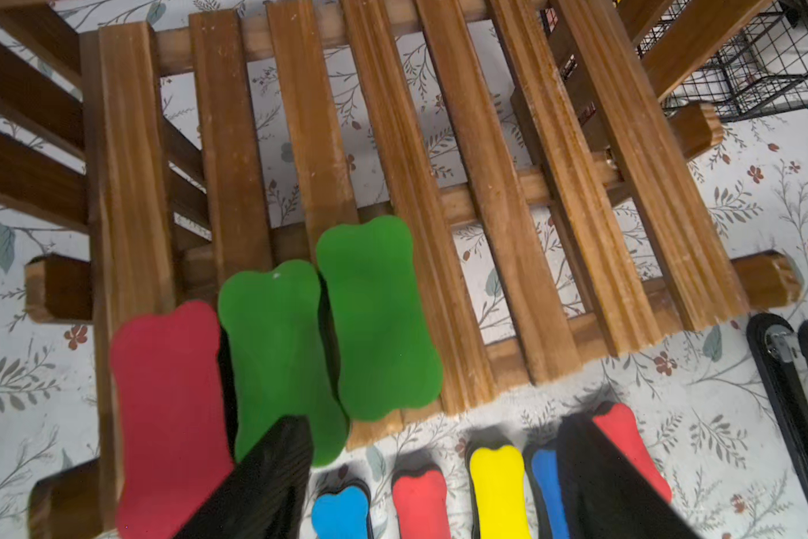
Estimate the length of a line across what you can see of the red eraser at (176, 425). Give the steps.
Physical size ≈ 3.4 cm
Edge pixels: (121, 427), (225, 424)
Size in pixels = √((225 − 121)² + (427 − 424)²) = 104 px
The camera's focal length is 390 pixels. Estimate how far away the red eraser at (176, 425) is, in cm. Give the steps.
Depth = focal length × physical size ÷ size in pixels = 390 × 3.4 ÷ 104 = 12.8 cm
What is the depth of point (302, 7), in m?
0.205
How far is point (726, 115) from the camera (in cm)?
39.3
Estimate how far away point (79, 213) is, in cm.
16.6
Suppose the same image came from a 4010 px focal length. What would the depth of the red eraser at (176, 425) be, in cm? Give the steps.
Depth = focal length × physical size ÷ size in pixels = 4010 × 3.4 ÷ 104 = 131.1 cm
